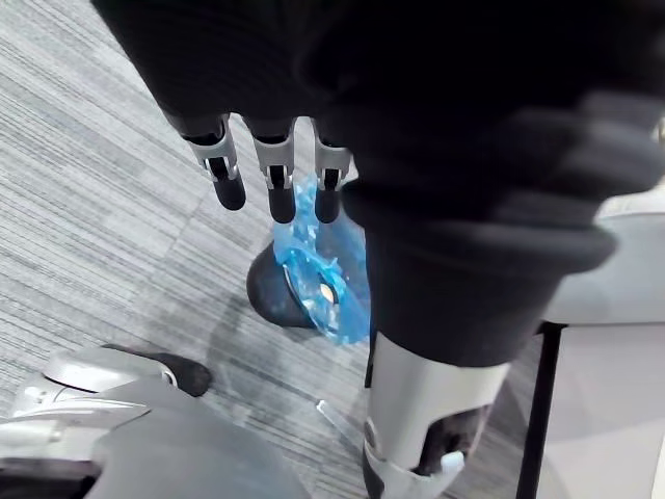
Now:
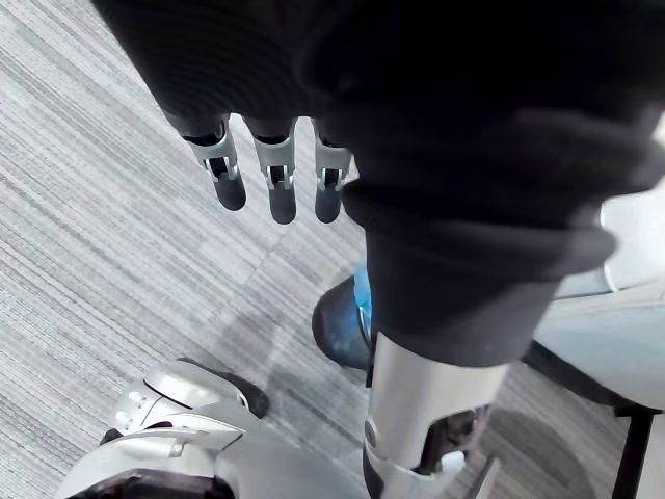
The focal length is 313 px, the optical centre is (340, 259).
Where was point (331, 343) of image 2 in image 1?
[270, 306]
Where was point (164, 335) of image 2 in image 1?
[79, 323]
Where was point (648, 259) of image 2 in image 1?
hidden
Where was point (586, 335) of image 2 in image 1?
hidden
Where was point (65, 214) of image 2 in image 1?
out of view
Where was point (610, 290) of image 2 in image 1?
hidden
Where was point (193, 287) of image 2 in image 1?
[104, 267]
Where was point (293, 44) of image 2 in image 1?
on the gripper
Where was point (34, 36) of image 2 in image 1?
out of view
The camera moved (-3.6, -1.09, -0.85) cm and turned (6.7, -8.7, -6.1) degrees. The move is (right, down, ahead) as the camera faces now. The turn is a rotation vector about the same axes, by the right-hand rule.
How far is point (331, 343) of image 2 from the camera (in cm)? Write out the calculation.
Same point in image 1: (270, 306)
Lens distortion: small
Corrected for the turn = (270, 306) rotated by (-6.7, 8.7, 6.1) degrees = (311, 337)
Disparity in x = 311 − 331 = -20 px
Pixels from centre = 311 − 340 = -29 px
Depth = (focal length × move right − pixels from centre × move ahead) ÷ disparity = (313 × (-3.6) − (-29) × (-0.85)) ÷ (-20) = (-1126.8 − 24.65) ÷ (-20) = -1151.45 ÷ (-20) = 57.6 cm
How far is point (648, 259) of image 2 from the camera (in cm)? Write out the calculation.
Same point in image 1: hidden, so can't triangulate
Depth by eye ≈ 46.3 cm
